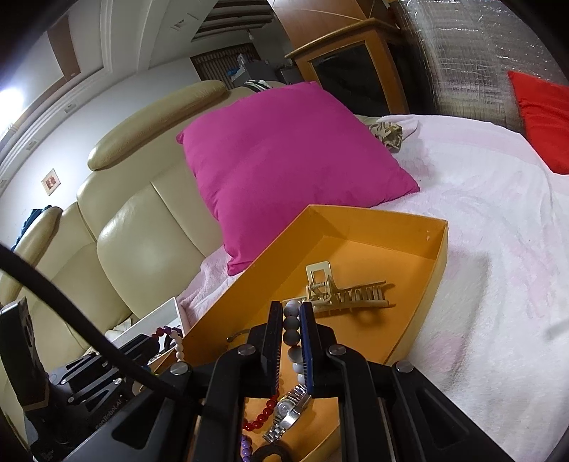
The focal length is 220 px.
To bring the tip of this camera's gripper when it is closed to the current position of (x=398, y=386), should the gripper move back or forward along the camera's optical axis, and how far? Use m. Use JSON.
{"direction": "back", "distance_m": 0.072}

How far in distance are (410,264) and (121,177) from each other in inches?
25.99

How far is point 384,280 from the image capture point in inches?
8.51

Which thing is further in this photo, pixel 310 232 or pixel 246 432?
pixel 310 232

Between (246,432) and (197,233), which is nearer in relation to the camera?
(246,432)

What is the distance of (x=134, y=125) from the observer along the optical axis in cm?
41.5

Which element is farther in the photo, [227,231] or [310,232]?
[227,231]

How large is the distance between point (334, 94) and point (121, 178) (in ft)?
2.692

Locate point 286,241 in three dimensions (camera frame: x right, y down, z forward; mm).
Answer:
(-2, -12, 293)

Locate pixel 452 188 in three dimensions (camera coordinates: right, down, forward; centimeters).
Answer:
(31.5, -11.9, 31.9)

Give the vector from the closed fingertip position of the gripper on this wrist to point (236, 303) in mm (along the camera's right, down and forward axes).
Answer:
(-66, 30, 133)

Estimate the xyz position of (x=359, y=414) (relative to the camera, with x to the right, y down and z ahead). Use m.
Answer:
(0.020, 0.046, 0.046)

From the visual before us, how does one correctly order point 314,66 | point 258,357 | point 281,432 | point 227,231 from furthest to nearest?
point 314,66, point 227,231, point 281,432, point 258,357

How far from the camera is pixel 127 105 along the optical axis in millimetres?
2256

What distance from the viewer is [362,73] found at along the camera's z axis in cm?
56.2

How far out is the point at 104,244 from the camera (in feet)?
1.263

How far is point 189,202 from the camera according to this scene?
0.413 metres

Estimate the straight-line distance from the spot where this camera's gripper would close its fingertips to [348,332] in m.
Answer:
0.104

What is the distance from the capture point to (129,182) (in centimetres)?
44.3

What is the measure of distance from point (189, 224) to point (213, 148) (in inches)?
6.26

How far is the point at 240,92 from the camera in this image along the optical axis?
0.616 meters

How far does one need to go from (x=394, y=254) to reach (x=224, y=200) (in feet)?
0.859

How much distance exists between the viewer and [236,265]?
1.221ft

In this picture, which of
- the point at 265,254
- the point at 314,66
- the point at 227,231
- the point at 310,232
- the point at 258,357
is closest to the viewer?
the point at 258,357

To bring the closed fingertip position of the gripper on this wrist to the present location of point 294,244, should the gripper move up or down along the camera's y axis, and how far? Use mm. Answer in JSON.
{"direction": "up", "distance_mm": 45}

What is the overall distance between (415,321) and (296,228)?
20.0 cm

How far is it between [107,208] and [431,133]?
2.712ft
